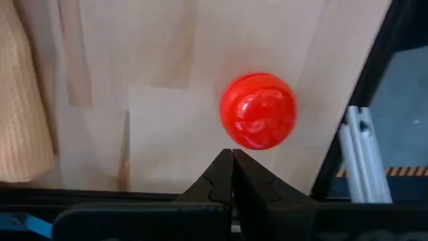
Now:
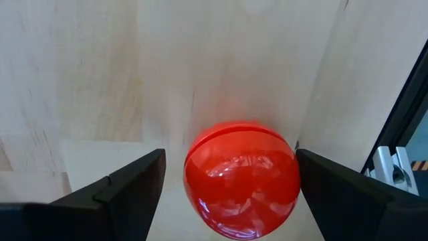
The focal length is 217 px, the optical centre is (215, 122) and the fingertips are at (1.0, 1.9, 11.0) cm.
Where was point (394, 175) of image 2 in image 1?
[361, 126]
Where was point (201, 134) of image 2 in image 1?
[230, 84]
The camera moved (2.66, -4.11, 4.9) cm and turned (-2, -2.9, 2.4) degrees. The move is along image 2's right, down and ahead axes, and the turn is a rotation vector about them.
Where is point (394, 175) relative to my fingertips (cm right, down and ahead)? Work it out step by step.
Match in image 1: (361, 126)
Lens distortion: small
Without the rotation = (361, 126) rotated by (2, 2.9, -2.4) degrees = (377, 112)
Disparity in y = 112 - 175 = -63 px
Pixels from centre = 112 - 122 = -10 px
Depth = (focal length × move down - pixels from centre × move ahead) / disparity = (217 × (-4.11) - (-10) × 4.9) / (-63) = (-891.87 - (-49)) / (-63) = -842.87 / (-63) = 13.4 cm
Right of the camera = (x - centre x) × depth / focal length = (394 - 215) × 13.4 / 217 = 11.1 cm
Down from the camera = (y - centre y) × depth / focal length = (175 - 122) × 13.4 / 217 = 3.3 cm
From the fingertips = (right, down, depth) - fingertips = (11.1, 3.3, 13.4) - (1.0, 1.9, 11.0) = (10.1, 1.4, 2.4) cm
Between the fingers? no
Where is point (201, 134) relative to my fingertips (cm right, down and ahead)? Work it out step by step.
Match in image 1: (230, 84)
Lens distortion: small
Without the rotation = (230, 84) rotated by (2, 2.9, -2.4) degrees = (239, 75)
Disparity in y = 75 - 134 = -59 px
Pixels from centre = 75 - 122 = -47 px
Depth = (focal length × move down - pixels from centre × move ahead) / disparity = (217 × (-4.11) - (-47) × 4.9) / (-59) = (-891.87 - (-230.3)) / (-59) = -661.57 / (-59) = 11.2 cm
Right of the camera = (x - centre x) × depth / focal length = (201 - 215) × 11.2 / 217 = -0.7 cm
Down from the camera = (y - centre y) × depth / focal length = (134 - 122) × 11.2 / 217 = 0.6 cm
From the fingertips = (right, down, depth) - fingertips = (-0.7, 0.6, 11.2) - (1.0, 1.9, 11.0) = (-1.7, -1.3, 0.2) cm
Between the fingers? maybe
